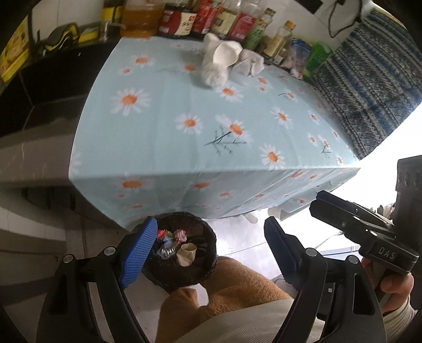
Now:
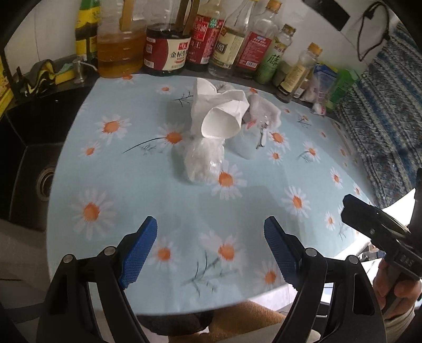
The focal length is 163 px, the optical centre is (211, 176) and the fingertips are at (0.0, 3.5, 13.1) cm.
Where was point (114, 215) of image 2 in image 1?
[148, 100]
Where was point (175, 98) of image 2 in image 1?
[186, 51]
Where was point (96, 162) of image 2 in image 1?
[133, 75]
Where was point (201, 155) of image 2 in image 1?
[214, 68]
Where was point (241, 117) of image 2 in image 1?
[238, 53]
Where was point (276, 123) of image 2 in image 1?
[260, 66]
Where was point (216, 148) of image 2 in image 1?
[223, 67]
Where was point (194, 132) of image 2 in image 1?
[205, 62]
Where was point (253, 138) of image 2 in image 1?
[244, 74]
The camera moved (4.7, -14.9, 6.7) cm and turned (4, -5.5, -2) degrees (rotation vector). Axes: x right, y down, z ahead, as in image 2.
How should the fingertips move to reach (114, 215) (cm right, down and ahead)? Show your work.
Match in image 1: (148, 100)
Lens distortion: too large to triangulate
Estimated depth ≈ 16.5 cm
Right of the camera ≈ -11.6 cm
Down from the camera ≈ 4.6 cm
From the fingertips = (right, down, depth) - fingertips = (-11.6, 4.6, 16.5) - (0.0, 3.5, 13.1) = (-11.6, 1.1, 3.4) cm
Is that point where the fingertips would close? no
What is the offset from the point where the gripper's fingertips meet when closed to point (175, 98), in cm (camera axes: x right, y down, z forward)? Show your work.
Match in image 1: (186, 51)
Lens distortion: too large to triangulate
Estimated depth ≈ 27.7 cm
Right of the camera ≈ -6.8 cm
Down from the camera ≈ -14.6 cm
From the fingertips = (right, down, depth) - fingertips = (-6.8, -14.6, 27.7) - (0.0, 3.5, 13.1) = (-6.8, -18.1, 14.6) cm
Is that point where the fingertips would close? no
